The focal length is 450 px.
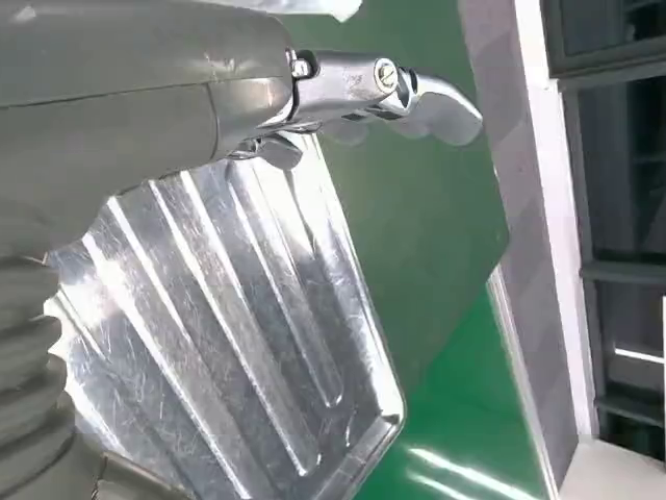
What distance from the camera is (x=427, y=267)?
1.712 ft

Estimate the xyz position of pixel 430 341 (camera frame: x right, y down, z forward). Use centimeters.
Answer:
(11.3, 10.7, 53.6)

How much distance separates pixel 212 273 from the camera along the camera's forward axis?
0.249 meters

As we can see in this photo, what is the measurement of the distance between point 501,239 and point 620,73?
1751 mm

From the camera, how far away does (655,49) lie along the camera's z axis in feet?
6.062

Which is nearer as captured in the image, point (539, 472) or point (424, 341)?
point (424, 341)

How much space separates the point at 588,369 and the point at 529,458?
73.53 inches

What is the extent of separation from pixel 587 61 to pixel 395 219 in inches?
80.62

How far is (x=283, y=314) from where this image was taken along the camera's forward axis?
29.1cm

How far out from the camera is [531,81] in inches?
84.16

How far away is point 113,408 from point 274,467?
12.2 centimetres

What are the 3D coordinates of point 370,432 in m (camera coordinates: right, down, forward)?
(0.029, 0.142, 0.349)

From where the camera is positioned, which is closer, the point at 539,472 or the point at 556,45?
the point at 539,472

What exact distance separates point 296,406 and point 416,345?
0.243m

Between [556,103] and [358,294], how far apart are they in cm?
220.6

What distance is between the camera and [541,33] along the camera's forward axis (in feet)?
6.801

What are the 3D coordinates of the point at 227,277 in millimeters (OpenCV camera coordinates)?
(-62, 16, 257)

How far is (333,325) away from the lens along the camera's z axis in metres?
0.323

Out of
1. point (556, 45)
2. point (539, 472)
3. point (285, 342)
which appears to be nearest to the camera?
point (285, 342)

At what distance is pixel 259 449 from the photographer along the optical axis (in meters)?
0.277

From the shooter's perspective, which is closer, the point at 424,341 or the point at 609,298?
the point at 424,341

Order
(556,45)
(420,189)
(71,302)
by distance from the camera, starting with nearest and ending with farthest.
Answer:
(71,302) < (420,189) < (556,45)

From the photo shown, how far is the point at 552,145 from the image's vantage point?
7.236 feet
